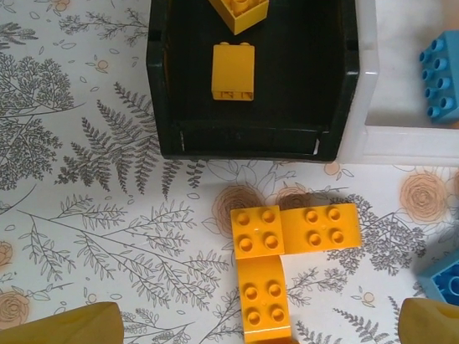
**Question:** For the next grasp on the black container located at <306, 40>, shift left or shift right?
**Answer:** right

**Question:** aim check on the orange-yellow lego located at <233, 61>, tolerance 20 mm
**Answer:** no

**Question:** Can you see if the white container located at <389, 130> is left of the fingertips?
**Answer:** no

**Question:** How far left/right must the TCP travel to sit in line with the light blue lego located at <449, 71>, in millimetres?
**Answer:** right: 146

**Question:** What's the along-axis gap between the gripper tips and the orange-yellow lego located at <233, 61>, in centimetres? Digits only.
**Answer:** 19.8

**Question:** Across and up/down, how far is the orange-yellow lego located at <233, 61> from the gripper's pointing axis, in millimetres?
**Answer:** left: 18 / up: 56

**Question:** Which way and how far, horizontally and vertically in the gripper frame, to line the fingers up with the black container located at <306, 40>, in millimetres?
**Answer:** right: 41 / up: 70

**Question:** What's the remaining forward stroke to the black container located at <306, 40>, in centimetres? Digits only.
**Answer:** 23.0

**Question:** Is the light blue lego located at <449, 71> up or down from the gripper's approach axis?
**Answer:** up

